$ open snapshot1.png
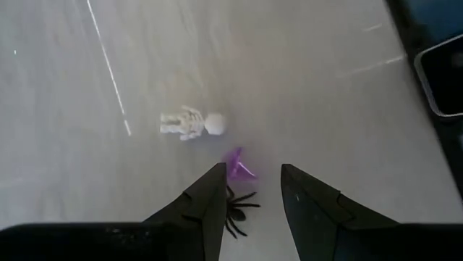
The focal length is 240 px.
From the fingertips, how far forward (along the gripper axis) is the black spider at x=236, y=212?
0.009 metres
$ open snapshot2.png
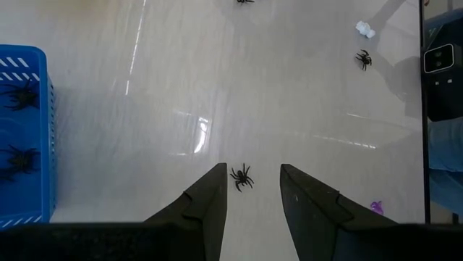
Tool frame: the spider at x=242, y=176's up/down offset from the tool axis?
down 0.096 metres
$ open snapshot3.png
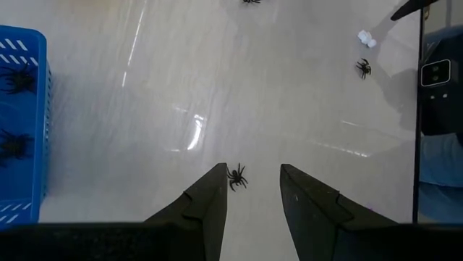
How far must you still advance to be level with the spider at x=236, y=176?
0.162 metres
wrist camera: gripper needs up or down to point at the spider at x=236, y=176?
down
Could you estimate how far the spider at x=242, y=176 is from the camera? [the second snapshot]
0.294 metres
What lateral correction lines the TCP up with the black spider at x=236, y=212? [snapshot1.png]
left 0.008 metres
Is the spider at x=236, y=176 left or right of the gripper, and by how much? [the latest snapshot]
left 0.006 metres
